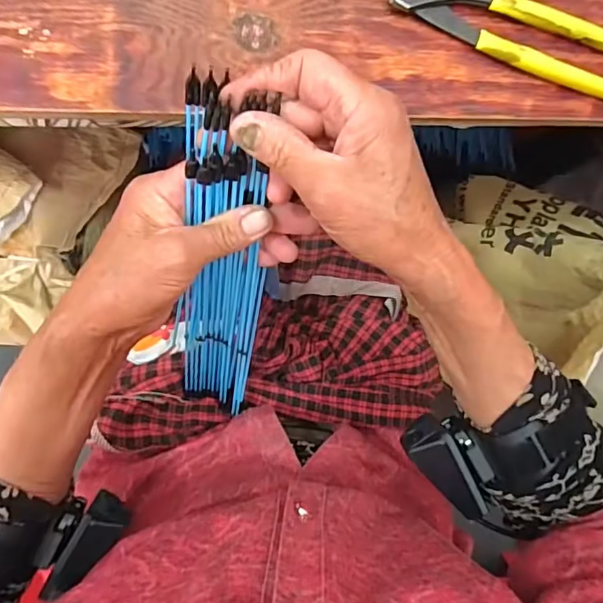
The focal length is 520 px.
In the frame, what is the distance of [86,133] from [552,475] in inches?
25.89

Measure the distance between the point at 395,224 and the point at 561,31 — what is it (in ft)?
0.80

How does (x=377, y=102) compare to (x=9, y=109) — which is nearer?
(x=377, y=102)

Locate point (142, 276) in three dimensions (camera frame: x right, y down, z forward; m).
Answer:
(-0.085, -0.014, 0.282)

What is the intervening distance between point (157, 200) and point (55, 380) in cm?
11.6

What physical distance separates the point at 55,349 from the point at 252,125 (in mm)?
161

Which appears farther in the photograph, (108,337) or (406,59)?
(406,59)

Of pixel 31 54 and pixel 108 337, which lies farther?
pixel 31 54

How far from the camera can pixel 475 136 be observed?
93.8 cm

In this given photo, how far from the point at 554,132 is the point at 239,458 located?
0.93 metres

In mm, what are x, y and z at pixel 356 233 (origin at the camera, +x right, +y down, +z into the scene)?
(27, -33, 250)

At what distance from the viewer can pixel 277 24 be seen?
360 mm

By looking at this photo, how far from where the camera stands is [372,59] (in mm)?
364

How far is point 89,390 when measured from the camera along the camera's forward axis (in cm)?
32.0

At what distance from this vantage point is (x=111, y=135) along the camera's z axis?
0.71m

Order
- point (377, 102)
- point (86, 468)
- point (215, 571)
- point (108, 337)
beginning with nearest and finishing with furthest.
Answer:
point (377, 102) < point (215, 571) < point (108, 337) < point (86, 468)

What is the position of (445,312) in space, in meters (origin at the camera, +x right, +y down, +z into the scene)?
(0.077, 0.005, 0.272)

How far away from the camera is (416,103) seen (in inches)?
14.28

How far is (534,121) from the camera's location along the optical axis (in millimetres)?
378

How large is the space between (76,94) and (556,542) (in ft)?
1.34

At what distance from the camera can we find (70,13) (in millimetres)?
352

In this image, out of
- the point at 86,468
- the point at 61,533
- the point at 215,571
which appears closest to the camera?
the point at 215,571

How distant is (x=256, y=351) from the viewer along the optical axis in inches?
21.52
